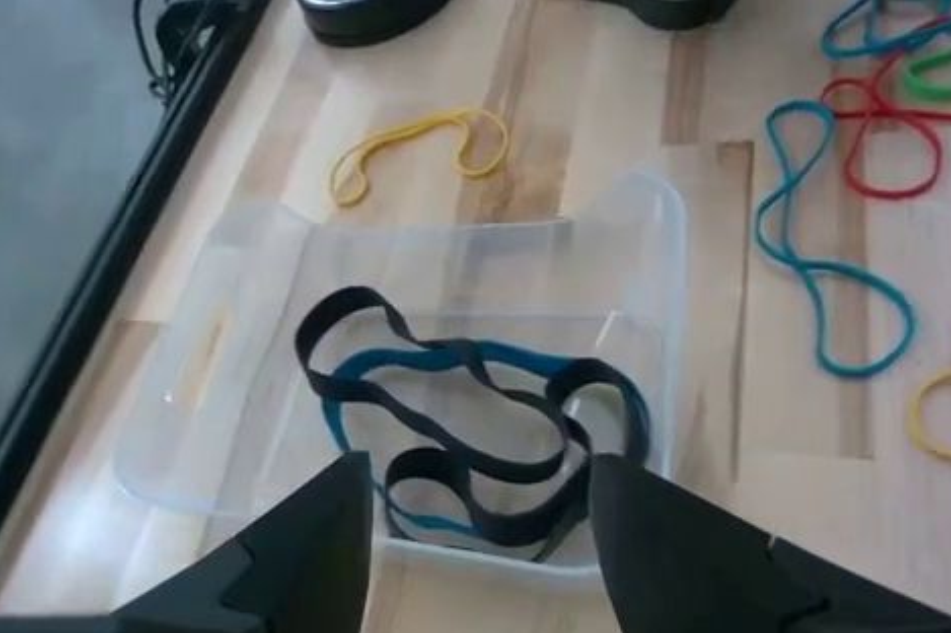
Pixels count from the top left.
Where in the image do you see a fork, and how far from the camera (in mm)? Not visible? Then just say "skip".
skip

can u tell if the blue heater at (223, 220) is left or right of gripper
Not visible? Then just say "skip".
skip

